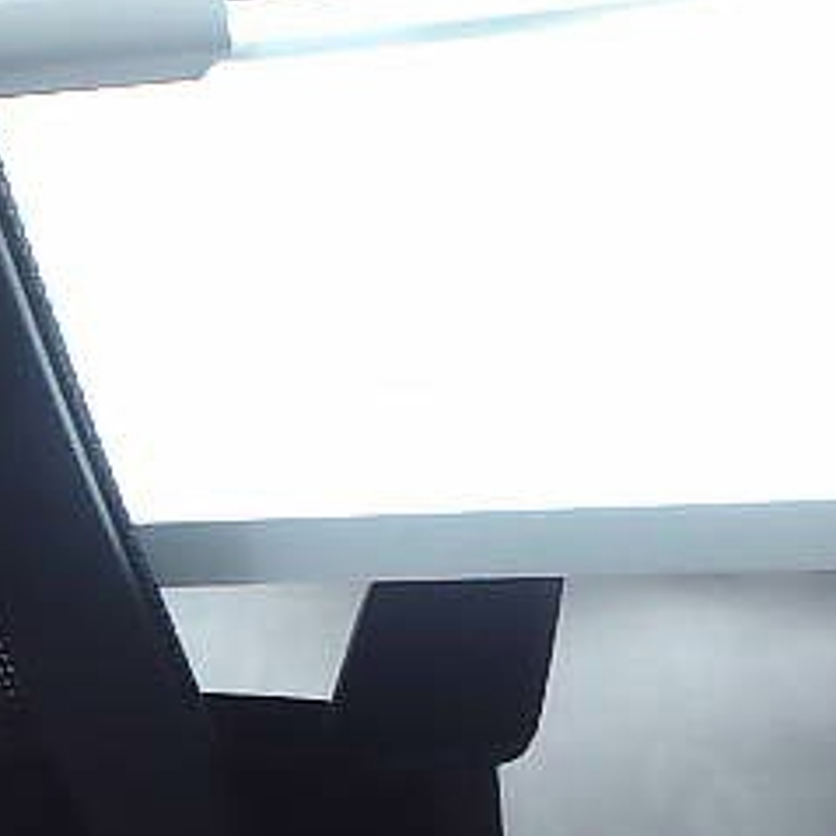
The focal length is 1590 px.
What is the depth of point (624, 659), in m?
1.667
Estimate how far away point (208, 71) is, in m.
1.059
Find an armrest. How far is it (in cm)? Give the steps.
Pixel: (442, 673)
Edge pixels: (352, 645), (546, 675)
Span in the image = √((546 − 352)² + (675 − 645)²) = 196 px
Physical span ≈ 7.7 cm
Depth = focal length × physical span / span in the image = 1590 × 7.7 / 196 = 62.5 cm
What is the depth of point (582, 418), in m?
0.531
